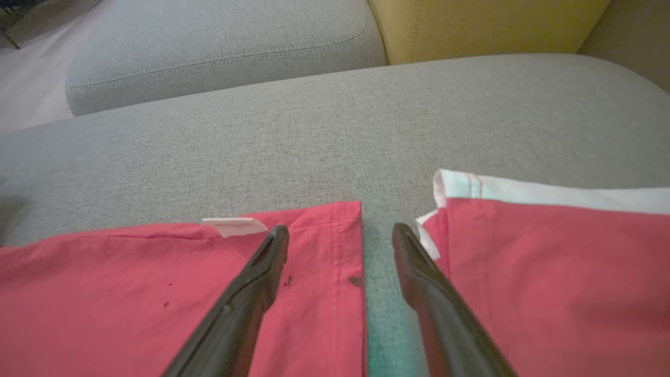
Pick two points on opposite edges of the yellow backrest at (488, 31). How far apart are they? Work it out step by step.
Real size ≈ 30.5 cm
Opposite edges: (380, 31), (589, 31)
Size in the image = 589 - 380 = 209 px
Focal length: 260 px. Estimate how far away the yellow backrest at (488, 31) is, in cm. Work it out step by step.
Depth = focal length × real size / size in the image = 260 × 30.5 / 209 = 37.9 cm
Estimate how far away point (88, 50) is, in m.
0.410
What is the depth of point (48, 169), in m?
0.215
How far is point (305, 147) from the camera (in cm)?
20.2
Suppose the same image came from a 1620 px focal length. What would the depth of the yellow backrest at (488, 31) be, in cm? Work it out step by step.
Depth = focal length × real size / size in the image = 1620 × 30.5 / 209 = 236.4 cm
